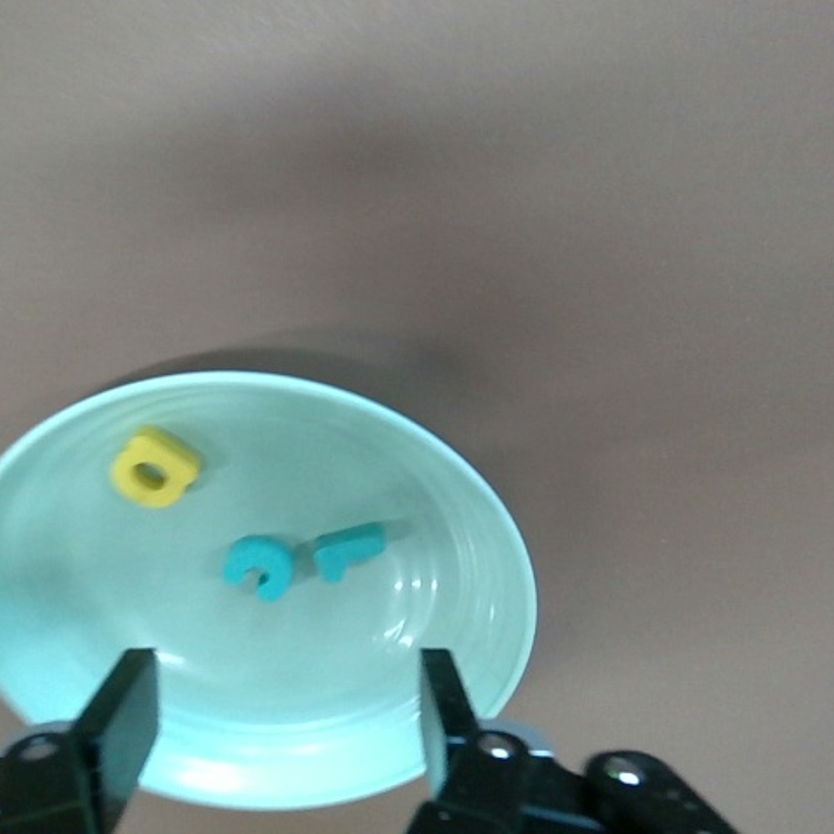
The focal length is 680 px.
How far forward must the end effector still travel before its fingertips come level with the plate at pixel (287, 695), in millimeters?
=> 107
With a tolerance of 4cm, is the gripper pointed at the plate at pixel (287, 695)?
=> no
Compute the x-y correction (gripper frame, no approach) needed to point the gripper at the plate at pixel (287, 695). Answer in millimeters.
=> left: 7, down: 59
